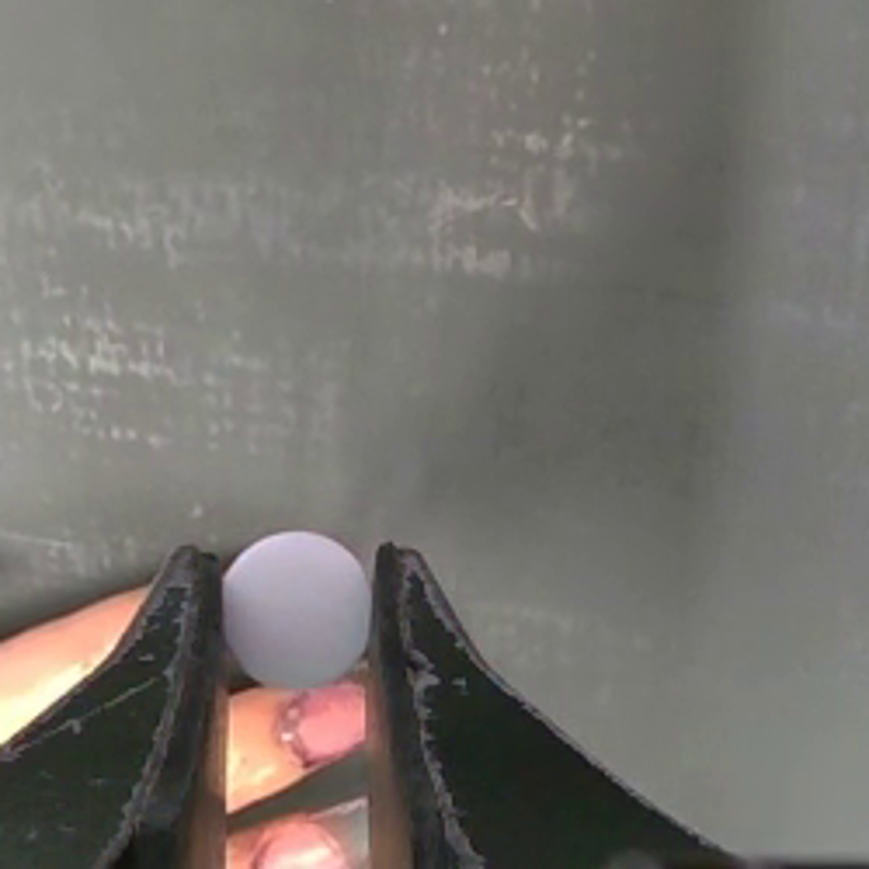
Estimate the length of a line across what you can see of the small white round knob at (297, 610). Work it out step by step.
Real size ~ 1.5 cm
Edges: (297, 533), (297, 686)
Size in the image = 686 - 533 = 153 px
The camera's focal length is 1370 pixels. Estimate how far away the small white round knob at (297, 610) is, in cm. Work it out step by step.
Distance from the camera = focal length * real size / size in the image = 1370 * 1.5 / 153 = 13.4 cm
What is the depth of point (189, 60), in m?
0.172
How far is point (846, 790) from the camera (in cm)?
17.1
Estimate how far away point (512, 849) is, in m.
0.074
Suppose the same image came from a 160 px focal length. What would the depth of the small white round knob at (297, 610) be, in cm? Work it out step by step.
Distance from the camera = focal length * real size / size in the image = 160 * 1.5 / 153 = 1.6 cm
